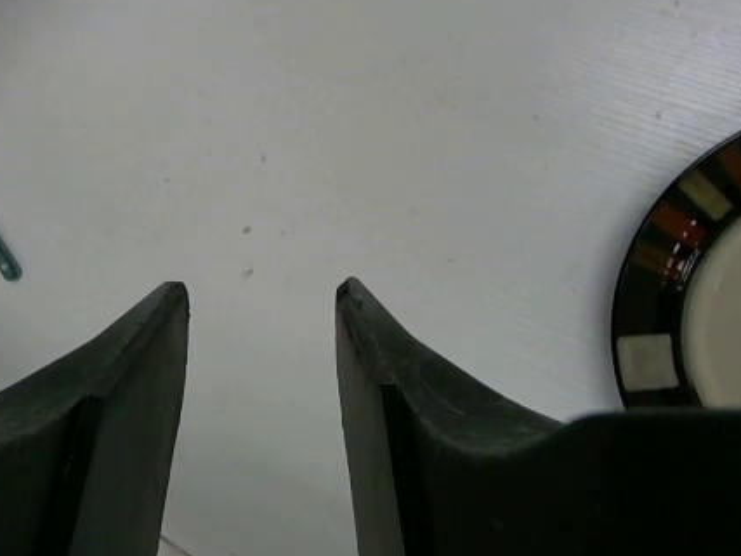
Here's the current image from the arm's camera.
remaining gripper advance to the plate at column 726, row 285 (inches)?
~3.8 in
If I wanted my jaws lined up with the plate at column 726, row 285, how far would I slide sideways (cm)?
21.9 cm to the right
